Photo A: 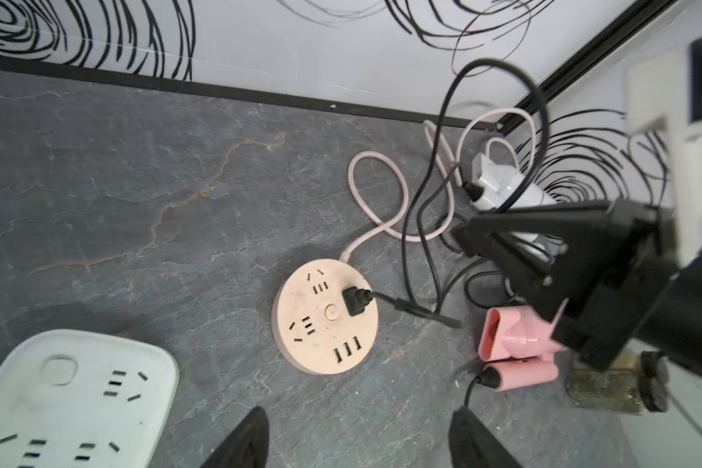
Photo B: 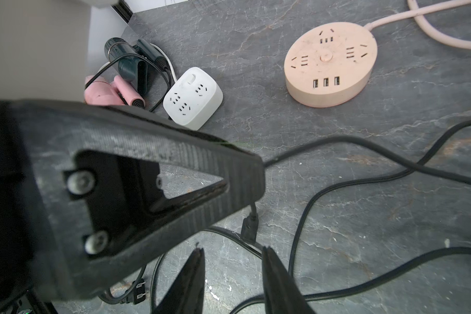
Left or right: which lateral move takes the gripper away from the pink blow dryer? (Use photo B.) Right
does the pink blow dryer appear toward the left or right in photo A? Right
